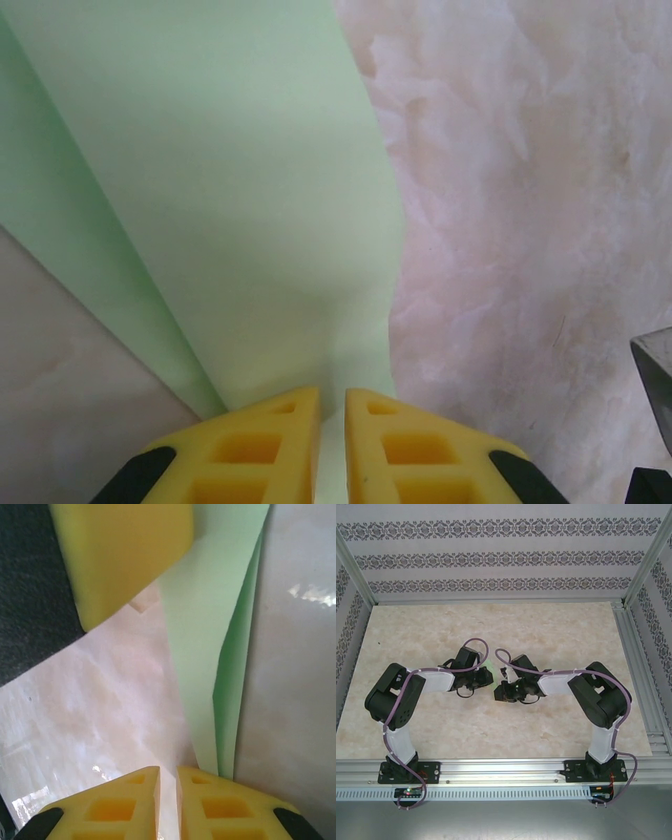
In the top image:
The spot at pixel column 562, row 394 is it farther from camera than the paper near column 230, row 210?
yes

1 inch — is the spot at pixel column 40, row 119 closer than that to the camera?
no

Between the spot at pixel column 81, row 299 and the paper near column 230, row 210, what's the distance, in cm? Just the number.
2.9

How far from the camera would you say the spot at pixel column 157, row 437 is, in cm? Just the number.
7.7

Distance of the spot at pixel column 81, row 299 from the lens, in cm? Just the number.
6.8

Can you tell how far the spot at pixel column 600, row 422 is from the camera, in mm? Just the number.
197

